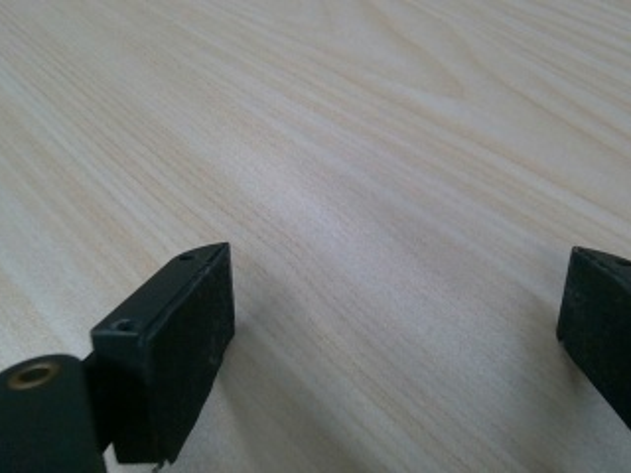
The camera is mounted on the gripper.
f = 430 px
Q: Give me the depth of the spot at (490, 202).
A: 4.6 in
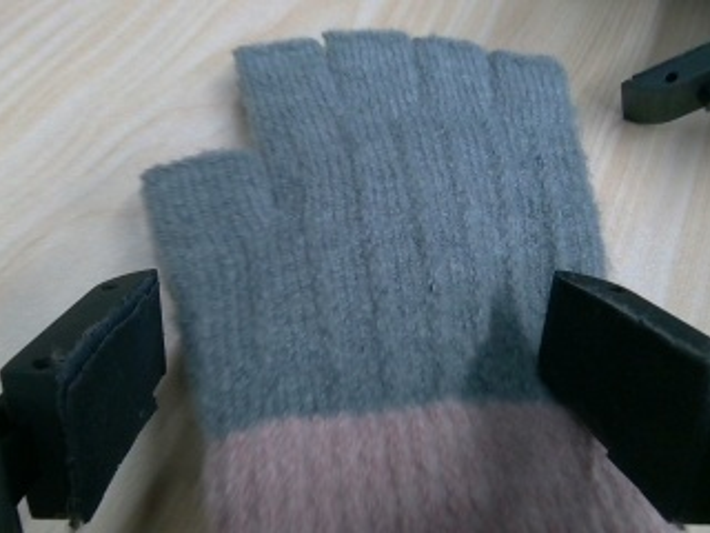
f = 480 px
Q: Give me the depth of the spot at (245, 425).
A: 3.4 in
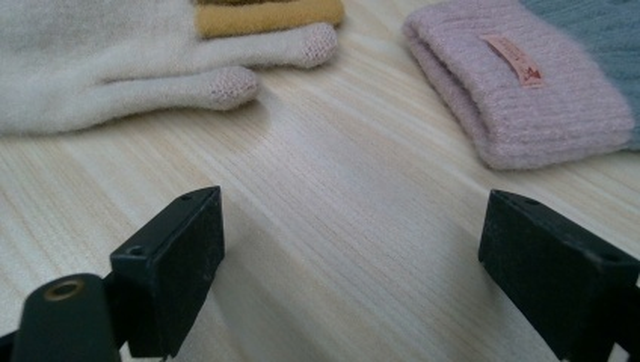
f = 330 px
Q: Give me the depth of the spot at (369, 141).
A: 4.9 in
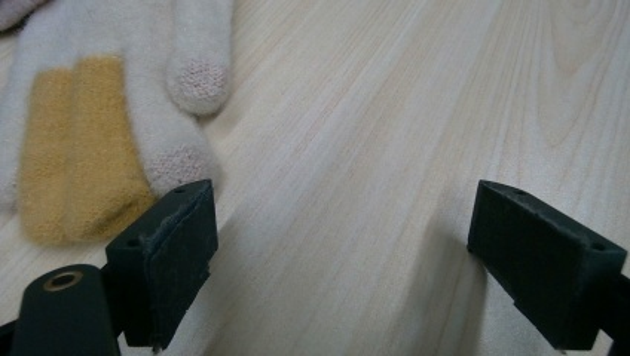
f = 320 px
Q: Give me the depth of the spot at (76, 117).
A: 4.2 in
